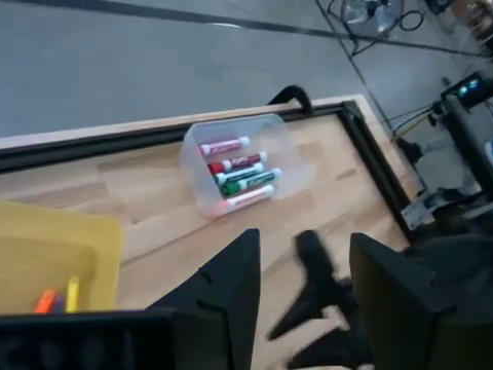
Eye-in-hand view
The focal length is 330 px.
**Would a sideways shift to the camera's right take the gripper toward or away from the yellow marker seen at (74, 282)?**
away from

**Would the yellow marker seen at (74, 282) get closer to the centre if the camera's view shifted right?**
no

